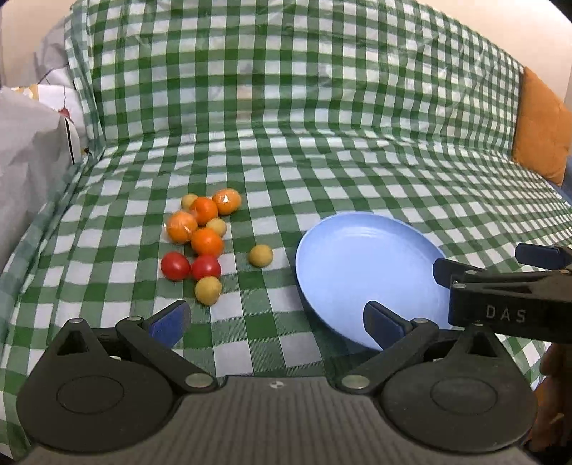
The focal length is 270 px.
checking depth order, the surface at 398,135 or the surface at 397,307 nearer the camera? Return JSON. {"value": "surface at 397,307"}
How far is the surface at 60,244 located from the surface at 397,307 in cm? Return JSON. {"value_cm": 43.8}
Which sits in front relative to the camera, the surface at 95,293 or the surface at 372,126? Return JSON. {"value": "surface at 95,293"}
